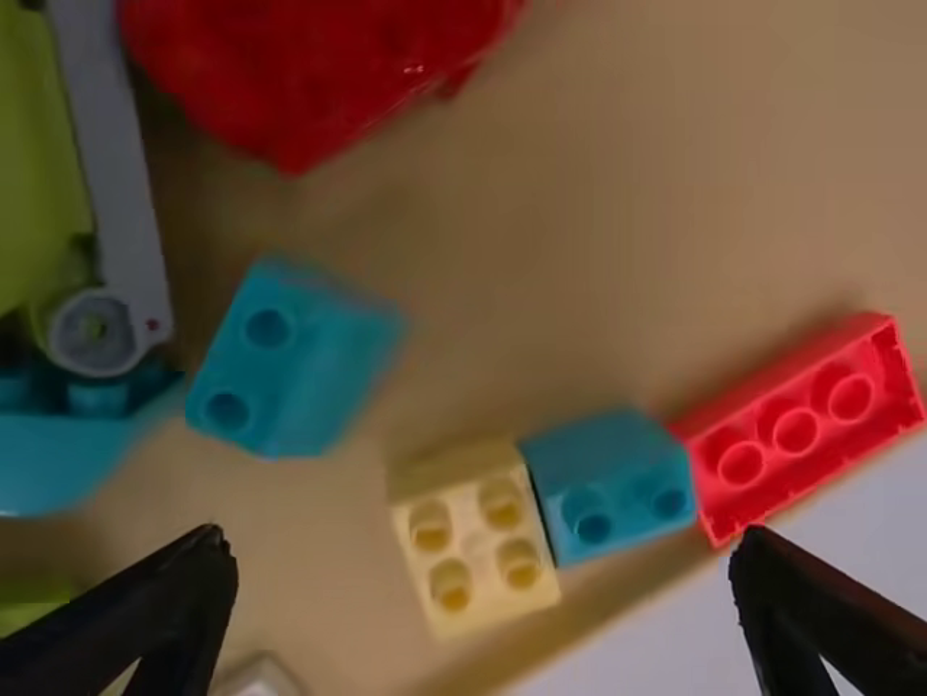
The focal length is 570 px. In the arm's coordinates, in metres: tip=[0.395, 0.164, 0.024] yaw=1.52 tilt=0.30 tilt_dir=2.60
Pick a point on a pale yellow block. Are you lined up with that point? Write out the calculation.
Pale yellow block: at (468, 525)
Spot straight below the gripper: (457, 480)
Error right in the image ≈ 0.002 m
Error up in the image ≈ -0.010 m
Image right, in the arm's axes = (cos(yaw), sin(yaw)) = (cos(1.52), sin(1.52)) = (0.051, 0.999)
Image up, in the arm's axes = (-sin(yaw), cos(yaw)) = (-0.999, 0.051)
Move = error right * image right + error up * image up = 0.002 * (0.051, 0.999) + (-0.010) * (-0.999, 0.051) = (0.010, 0.001) m
New position = tip + move = (0.395, 0.164) + (0.010, 0.001) = (0.405, 0.165) m
Length of the move = sqrt(0.010^2 + 0.001^2) = 0.010 m
Lined up (within 0.02 m)? 0.010 < 0.02, so yes
